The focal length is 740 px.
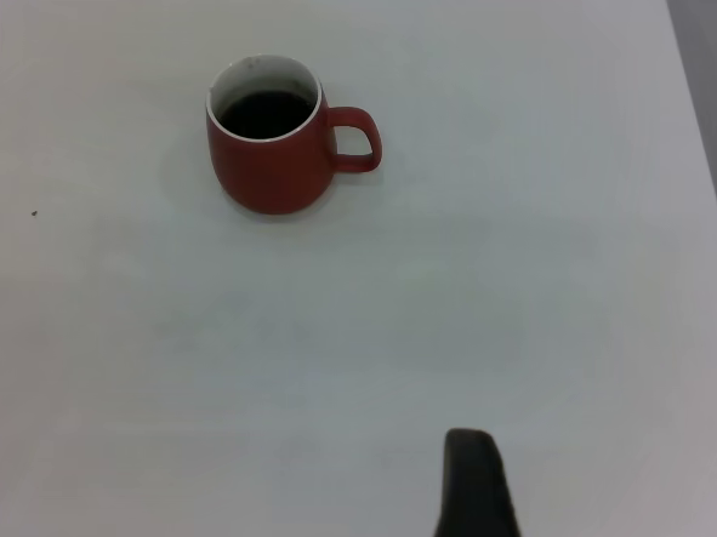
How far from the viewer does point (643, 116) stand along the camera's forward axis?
63.6cm

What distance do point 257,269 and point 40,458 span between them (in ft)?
0.640

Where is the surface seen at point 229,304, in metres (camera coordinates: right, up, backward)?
(-0.094, -0.027, -0.540)

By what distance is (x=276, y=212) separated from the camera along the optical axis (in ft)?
1.869

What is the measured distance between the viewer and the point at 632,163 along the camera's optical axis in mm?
612

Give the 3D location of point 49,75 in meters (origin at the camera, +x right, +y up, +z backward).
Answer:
(-0.268, 0.168, -0.643)

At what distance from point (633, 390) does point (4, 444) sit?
42.6cm

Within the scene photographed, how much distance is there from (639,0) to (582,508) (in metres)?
0.480

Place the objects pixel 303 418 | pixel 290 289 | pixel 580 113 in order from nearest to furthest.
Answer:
pixel 303 418, pixel 290 289, pixel 580 113

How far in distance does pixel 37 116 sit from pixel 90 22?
11.4 cm

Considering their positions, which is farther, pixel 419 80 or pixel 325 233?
pixel 419 80

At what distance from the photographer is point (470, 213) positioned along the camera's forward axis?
58.4 cm

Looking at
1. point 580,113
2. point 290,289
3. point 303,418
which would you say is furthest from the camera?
point 580,113

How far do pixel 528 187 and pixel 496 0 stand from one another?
0.696 feet

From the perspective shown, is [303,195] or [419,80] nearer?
[303,195]

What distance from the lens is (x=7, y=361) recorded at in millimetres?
515

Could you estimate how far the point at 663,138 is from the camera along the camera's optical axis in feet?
2.053

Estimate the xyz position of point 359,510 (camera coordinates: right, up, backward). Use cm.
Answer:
(0.1, -15.5, -47.1)

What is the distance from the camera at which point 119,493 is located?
0.472m

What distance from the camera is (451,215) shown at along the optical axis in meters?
0.583

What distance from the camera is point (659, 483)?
48.6cm

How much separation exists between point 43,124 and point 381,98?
0.285 metres

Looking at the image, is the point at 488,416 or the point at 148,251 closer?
the point at 488,416
